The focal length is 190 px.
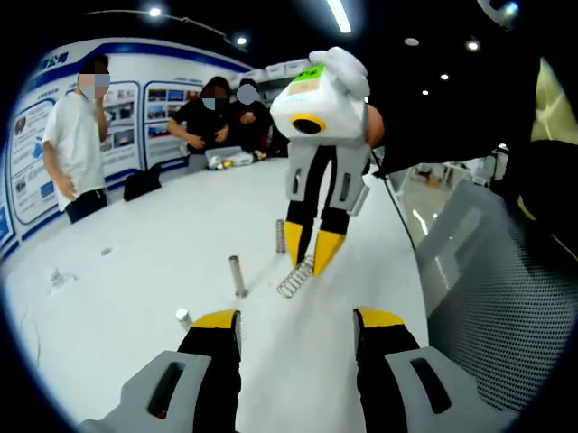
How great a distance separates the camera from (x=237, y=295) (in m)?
0.224

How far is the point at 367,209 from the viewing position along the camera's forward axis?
508 millimetres

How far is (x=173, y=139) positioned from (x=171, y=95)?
2.004ft

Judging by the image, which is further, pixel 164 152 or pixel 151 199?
pixel 164 152

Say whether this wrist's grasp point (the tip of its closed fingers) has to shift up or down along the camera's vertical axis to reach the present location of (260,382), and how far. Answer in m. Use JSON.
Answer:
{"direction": "down", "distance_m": 0.085}

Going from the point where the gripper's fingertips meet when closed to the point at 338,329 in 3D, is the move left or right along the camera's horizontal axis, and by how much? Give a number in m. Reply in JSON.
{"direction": "right", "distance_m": 0.045}

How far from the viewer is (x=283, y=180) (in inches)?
32.55

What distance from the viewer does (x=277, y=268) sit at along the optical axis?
0.282 m

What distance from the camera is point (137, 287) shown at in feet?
0.696

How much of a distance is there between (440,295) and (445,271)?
4.0 cm

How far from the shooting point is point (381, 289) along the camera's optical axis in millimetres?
234

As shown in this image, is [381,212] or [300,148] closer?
[300,148]

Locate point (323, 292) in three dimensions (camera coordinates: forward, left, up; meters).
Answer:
(0.236, -0.039, -0.092)

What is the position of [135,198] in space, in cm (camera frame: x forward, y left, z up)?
(68.0, 75.3, 11.4)

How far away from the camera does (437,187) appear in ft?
11.472

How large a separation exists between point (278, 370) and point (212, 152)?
1.495 metres

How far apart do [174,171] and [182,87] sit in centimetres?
117.2

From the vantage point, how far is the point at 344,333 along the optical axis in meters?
0.177

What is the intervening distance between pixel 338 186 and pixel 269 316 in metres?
0.160

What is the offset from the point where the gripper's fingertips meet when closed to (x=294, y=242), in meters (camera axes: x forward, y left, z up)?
(0.071, 0.003, 0.039)

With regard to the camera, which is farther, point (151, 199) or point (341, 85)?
point (151, 199)

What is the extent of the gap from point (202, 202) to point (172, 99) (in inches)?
87.47

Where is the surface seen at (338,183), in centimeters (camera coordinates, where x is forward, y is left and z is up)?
(16.7, -4.0, 3.5)

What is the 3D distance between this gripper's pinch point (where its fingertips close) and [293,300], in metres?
0.115

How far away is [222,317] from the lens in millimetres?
93

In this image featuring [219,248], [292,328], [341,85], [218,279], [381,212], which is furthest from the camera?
[381,212]

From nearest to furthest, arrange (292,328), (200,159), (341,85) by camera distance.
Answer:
1. (341,85)
2. (292,328)
3. (200,159)
